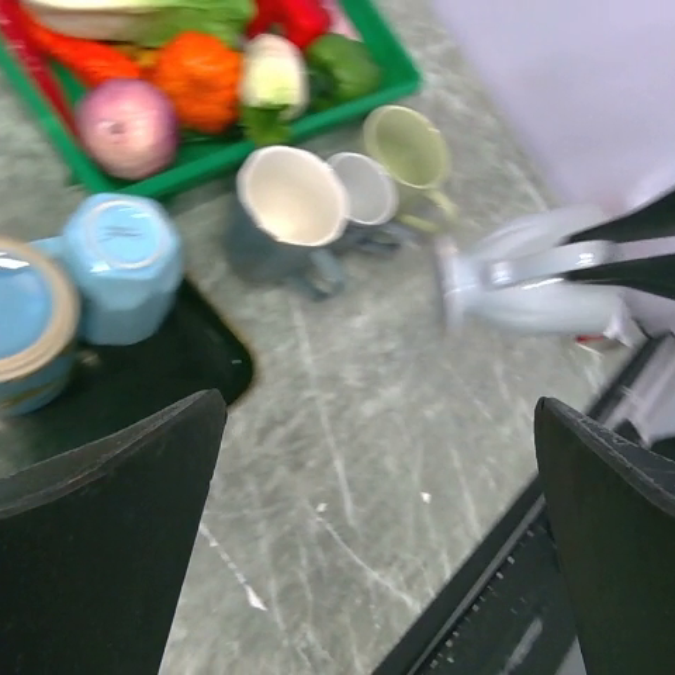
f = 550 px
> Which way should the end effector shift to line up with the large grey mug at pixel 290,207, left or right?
left
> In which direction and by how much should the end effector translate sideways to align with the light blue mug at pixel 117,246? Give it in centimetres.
left: 17.0 centimetres
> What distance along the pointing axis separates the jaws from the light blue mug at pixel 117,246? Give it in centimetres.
17.5 centimetres
